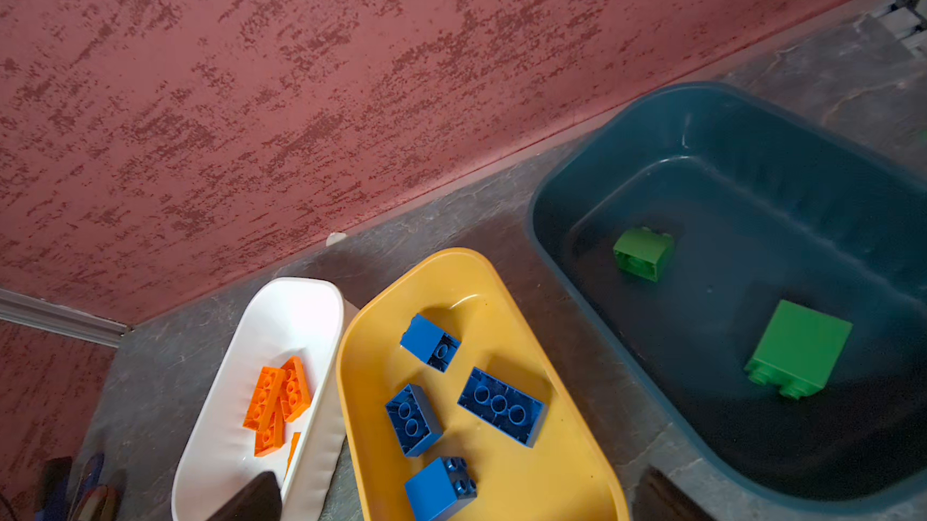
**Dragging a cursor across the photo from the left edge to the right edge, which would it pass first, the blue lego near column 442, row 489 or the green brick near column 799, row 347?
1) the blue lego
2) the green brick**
1

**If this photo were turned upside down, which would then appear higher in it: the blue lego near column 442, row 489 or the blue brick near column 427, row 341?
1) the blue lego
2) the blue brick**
1

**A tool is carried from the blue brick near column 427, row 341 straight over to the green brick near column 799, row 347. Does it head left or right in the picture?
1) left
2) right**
2

